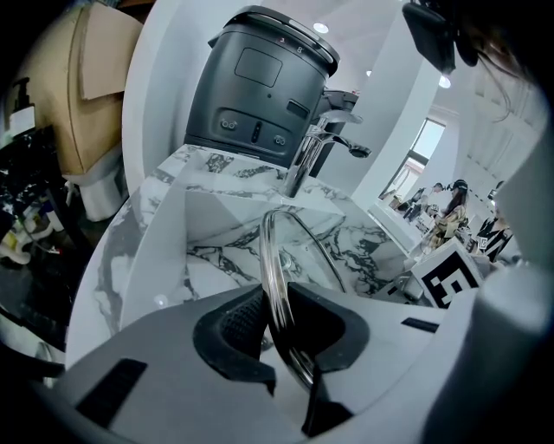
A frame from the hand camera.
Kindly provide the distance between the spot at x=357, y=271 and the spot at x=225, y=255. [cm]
34.2
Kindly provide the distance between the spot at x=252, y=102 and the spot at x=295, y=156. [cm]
38.3
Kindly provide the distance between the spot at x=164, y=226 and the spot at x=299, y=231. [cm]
28.1
